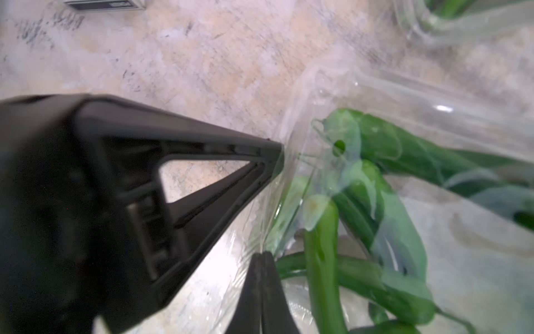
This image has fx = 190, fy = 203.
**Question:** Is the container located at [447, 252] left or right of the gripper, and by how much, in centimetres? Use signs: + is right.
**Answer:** +14.6

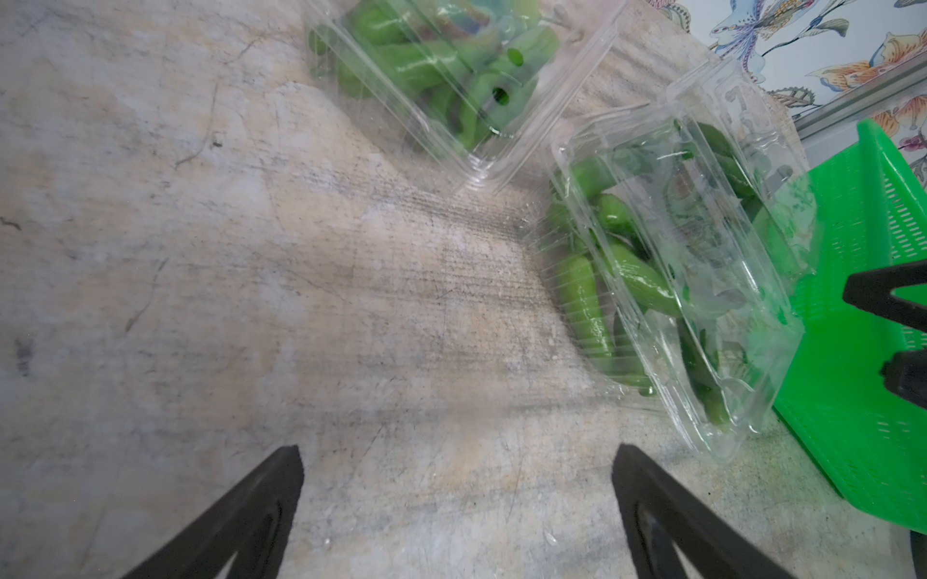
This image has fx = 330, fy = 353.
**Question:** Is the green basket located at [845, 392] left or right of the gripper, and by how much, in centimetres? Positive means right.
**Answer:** +27.7

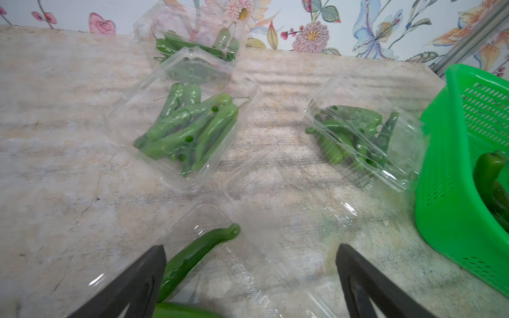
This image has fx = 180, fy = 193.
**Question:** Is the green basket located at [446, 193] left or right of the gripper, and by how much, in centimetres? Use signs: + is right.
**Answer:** +22.9

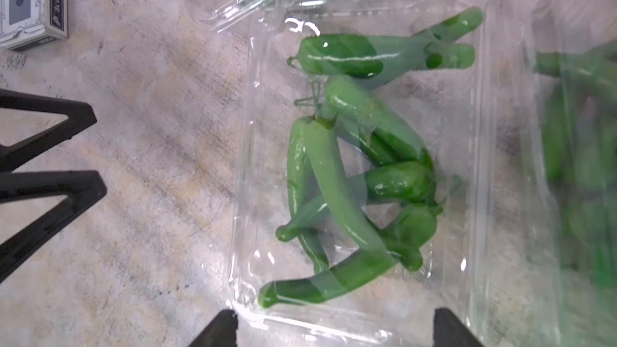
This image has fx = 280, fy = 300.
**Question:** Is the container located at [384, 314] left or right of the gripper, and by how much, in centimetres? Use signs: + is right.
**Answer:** +3.4

